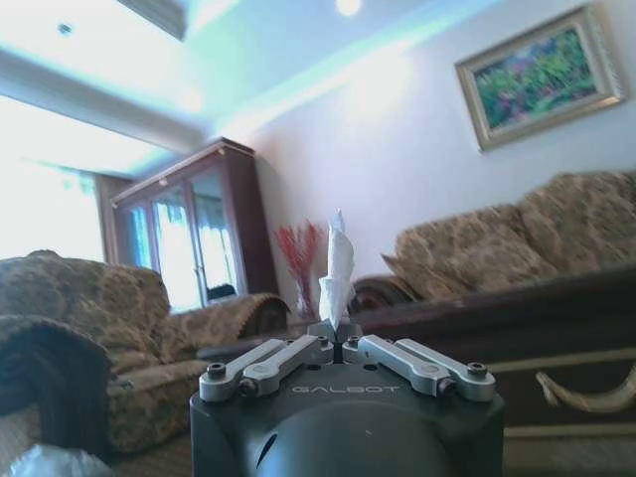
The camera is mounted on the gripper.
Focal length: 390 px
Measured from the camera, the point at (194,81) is 308 centimetres away.
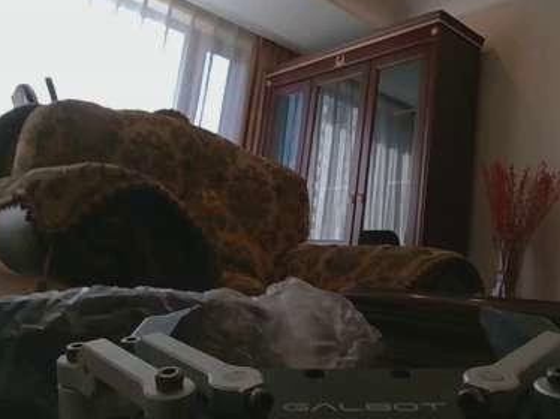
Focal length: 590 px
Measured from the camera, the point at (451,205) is 301 centimetres away.
